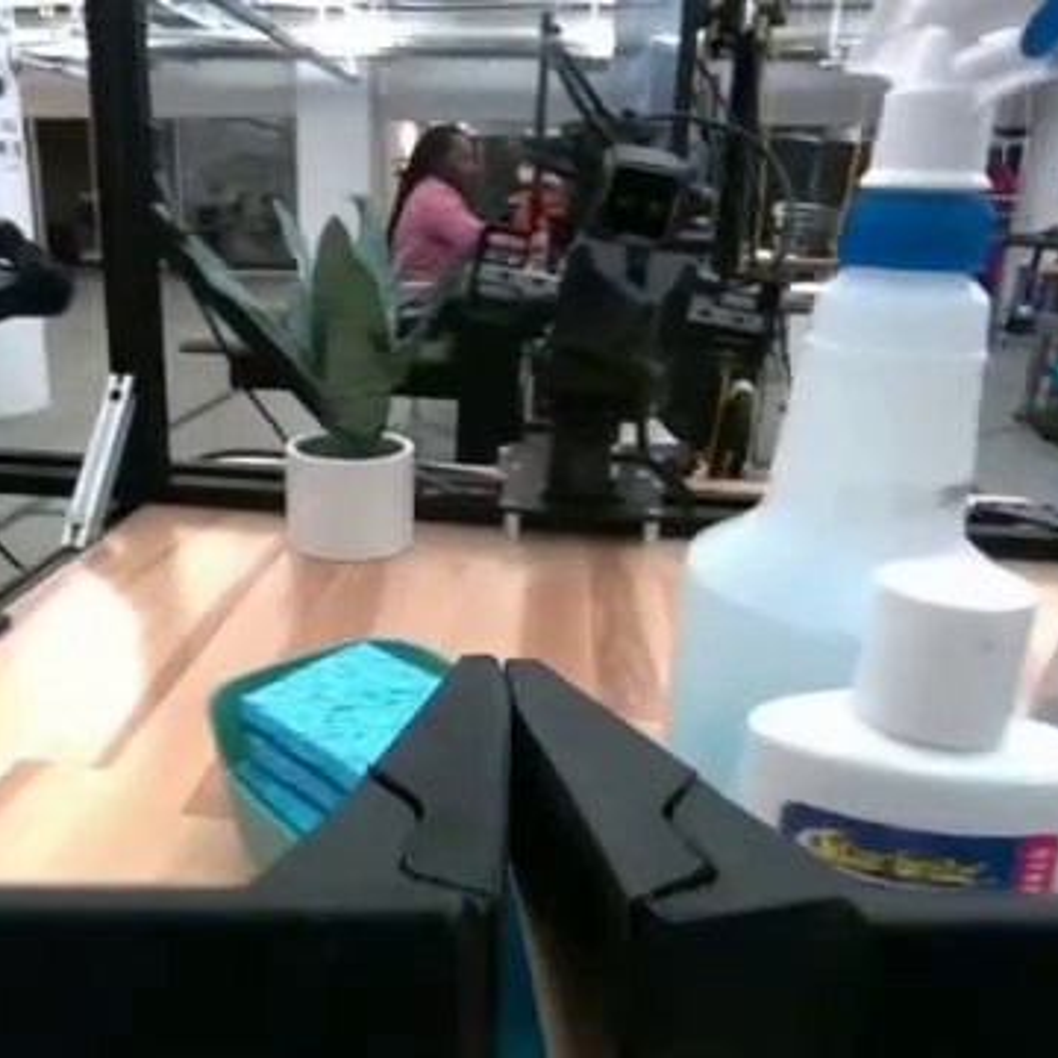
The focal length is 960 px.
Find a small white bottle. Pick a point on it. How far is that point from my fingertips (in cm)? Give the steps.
Where the fingertips would meet: pixel (509, 696), depth: about 10.9 cm
Small white bottle: pixel (933, 792), depth: about 17.2 cm
Ahead = object depth - fingertip depth = 17.2 - 10.9 = 6.3 cm
Right of the fingertips: about 8.3 cm
Down from the fingertips: about 2.8 cm
Distance = sqrt(ahead^2 + right^2 + down^2) = sqrt(6.3^2 + 8.3^2 + 2.8^2) = 10.8 cm
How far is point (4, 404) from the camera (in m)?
4.64
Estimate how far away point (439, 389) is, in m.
1.21
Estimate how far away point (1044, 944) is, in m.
0.04
